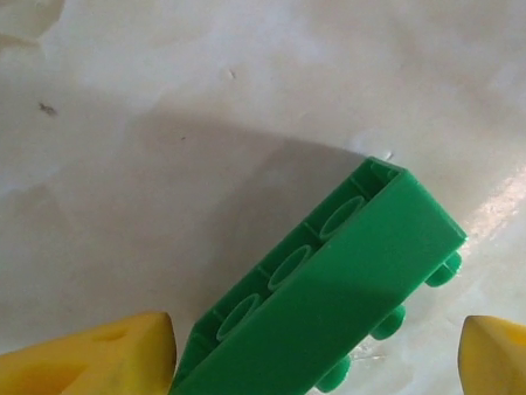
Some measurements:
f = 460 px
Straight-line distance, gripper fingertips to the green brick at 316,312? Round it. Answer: 1 cm in a straight line.
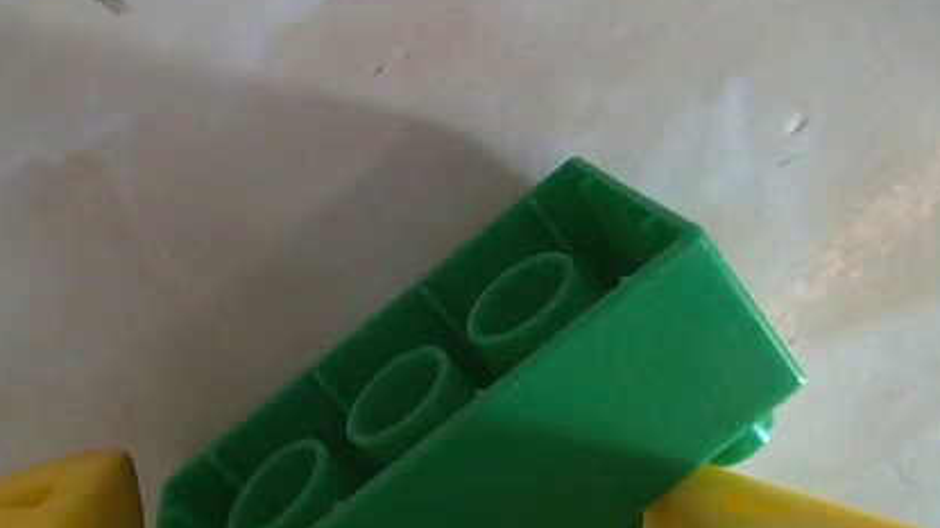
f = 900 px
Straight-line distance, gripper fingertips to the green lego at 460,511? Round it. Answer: 2 cm in a straight line.
